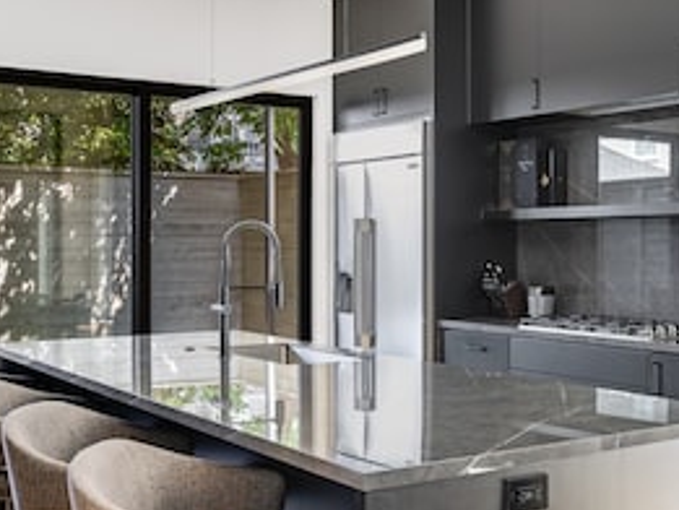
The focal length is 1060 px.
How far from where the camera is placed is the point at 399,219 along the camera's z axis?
20.0 feet

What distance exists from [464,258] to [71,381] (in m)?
3.06

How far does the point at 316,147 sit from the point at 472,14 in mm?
1400

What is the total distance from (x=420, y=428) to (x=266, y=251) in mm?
4522

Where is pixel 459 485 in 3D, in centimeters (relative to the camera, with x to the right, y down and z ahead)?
(24, 46, 210)

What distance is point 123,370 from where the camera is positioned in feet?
11.2

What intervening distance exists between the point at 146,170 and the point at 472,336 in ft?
7.00

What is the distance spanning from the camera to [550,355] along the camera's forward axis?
5.05 m

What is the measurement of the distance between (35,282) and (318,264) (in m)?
1.82

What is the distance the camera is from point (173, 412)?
264 centimetres

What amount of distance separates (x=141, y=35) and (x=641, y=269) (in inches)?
123

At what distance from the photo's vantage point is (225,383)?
3.09m

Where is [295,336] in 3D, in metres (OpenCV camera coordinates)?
(-0.28, 0.53, 6.80)

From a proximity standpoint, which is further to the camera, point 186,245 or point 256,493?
point 186,245

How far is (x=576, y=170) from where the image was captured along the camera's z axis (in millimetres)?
5743

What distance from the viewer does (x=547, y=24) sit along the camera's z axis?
5.49 meters

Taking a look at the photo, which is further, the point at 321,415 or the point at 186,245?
the point at 186,245

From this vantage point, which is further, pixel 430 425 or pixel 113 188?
pixel 113 188

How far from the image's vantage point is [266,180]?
22.1ft

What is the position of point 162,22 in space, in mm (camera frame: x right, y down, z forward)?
(-1039, -1370, 6256)

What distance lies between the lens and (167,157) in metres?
6.33
